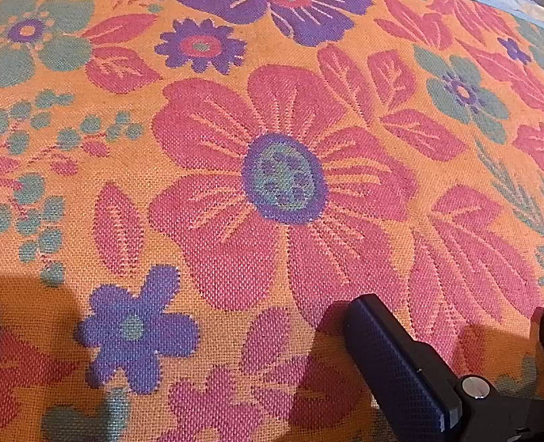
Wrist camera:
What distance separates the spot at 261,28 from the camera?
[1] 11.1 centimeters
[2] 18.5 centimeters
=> [2] 18.5 centimeters
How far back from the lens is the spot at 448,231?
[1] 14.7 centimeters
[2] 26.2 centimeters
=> [1] 14.7 centimeters
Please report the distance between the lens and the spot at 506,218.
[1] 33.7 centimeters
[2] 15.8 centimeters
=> [2] 15.8 centimeters
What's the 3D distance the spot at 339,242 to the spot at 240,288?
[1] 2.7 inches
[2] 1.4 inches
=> [2] 1.4 inches
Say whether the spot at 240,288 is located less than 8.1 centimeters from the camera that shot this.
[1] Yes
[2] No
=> [2] No
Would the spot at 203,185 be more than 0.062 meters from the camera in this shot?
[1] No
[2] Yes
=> [2] Yes
